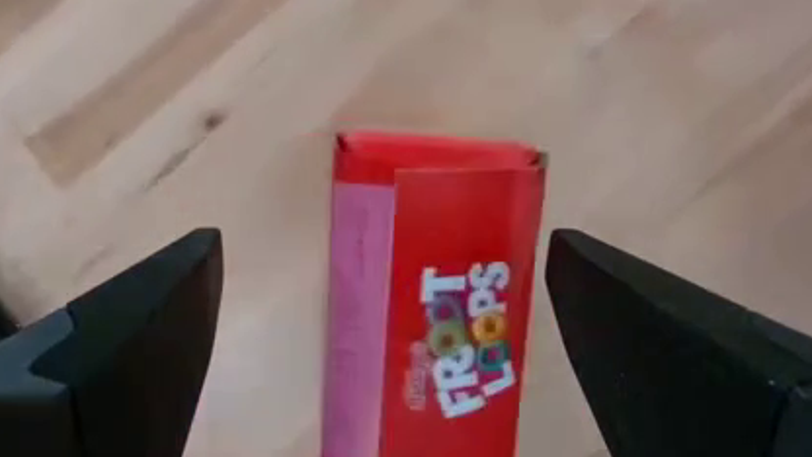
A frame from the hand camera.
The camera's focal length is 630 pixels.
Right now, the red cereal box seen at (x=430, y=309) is 0.4 inches from the gripper tips.
